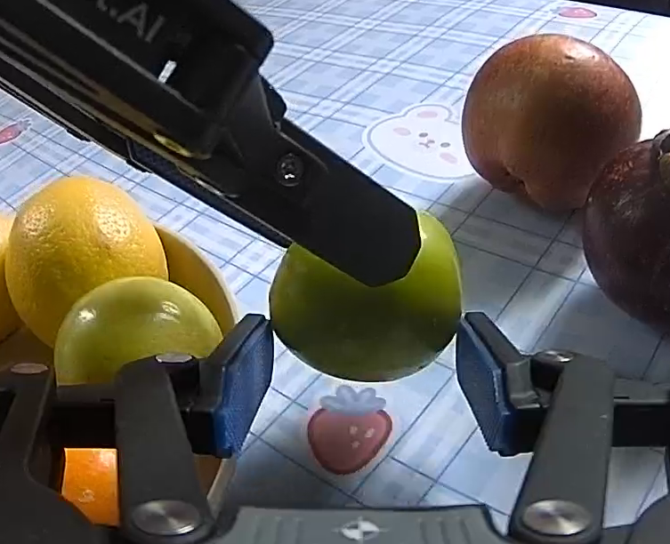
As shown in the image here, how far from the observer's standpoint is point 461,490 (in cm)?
16.6

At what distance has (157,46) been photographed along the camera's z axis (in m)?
0.074

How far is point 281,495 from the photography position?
0.175 m

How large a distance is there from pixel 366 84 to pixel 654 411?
285mm

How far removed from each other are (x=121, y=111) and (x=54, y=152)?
1.021 feet

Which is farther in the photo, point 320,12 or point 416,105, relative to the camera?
point 320,12

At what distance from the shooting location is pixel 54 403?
88 millimetres

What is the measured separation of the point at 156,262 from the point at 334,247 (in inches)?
3.84

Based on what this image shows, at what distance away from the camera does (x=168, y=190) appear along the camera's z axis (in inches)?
11.91

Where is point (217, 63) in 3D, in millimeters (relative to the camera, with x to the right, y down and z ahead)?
(-15, -25, 78)

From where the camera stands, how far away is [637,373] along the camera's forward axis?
178mm

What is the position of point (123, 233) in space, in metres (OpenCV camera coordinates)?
(-0.065, -0.011, 0.198)

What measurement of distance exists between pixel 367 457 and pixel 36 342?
0.129m

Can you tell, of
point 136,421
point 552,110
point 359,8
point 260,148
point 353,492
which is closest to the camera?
point 136,421

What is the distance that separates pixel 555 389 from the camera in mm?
92

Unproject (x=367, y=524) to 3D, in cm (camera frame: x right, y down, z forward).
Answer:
(0.3, 2.5, 6.2)

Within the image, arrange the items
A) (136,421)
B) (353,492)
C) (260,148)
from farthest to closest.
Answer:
(353,492) > (260,148) > (136,421)

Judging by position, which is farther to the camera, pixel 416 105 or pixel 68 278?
pixel 416 105

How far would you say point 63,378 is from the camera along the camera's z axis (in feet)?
0.555

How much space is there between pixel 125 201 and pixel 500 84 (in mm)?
132

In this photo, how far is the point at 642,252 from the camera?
0.535 ft

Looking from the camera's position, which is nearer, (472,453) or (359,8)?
(472,453)

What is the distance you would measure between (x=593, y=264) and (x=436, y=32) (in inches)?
9.60
